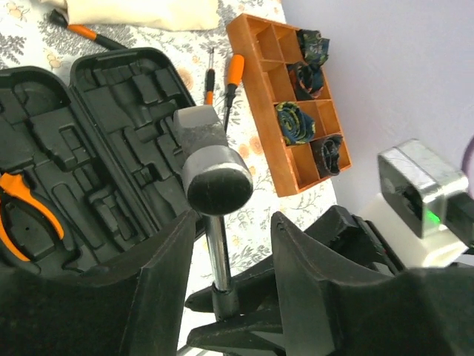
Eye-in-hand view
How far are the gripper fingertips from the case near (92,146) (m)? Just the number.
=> 0.232
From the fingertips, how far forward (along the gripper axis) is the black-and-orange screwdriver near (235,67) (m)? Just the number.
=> 0.409
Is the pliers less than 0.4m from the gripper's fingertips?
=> yes
